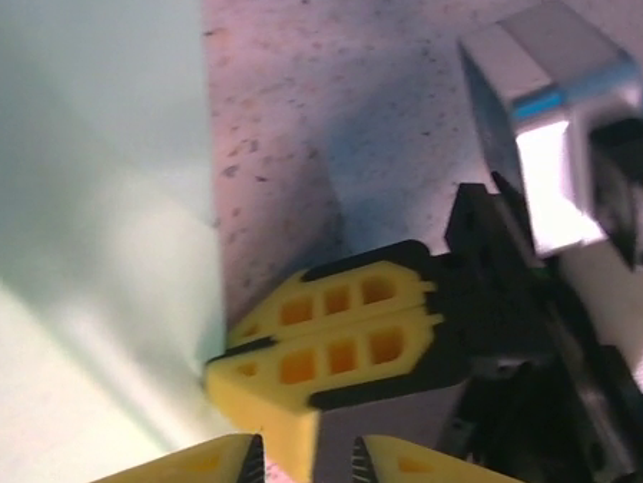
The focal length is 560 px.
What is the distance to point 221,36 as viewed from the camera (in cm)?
13.2

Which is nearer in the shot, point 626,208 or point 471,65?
point 626,208

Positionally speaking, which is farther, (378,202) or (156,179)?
(378,202)

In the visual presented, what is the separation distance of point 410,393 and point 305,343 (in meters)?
0.033

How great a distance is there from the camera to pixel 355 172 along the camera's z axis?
18.9 centimetres

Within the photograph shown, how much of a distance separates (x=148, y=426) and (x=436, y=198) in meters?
0.147

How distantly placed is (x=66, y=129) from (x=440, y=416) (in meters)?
0.104

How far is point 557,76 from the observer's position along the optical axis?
0.103m

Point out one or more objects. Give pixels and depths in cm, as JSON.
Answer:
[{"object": "paper", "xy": [29, 228], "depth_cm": 11.0}]

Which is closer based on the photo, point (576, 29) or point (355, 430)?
point (576, 29)

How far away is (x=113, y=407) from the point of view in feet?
0.454

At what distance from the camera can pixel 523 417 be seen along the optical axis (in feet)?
0.463

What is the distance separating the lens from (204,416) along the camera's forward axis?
16.5cm

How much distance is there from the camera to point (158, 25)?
119 millimetres

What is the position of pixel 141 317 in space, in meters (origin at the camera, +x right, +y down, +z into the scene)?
(-0.045, 0.019, 0.137)

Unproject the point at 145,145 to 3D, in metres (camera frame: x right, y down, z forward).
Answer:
(-0.040, -0.022, 0.125)

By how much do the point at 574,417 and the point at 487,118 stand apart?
0.236 feet

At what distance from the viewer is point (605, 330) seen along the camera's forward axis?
0.453 feet
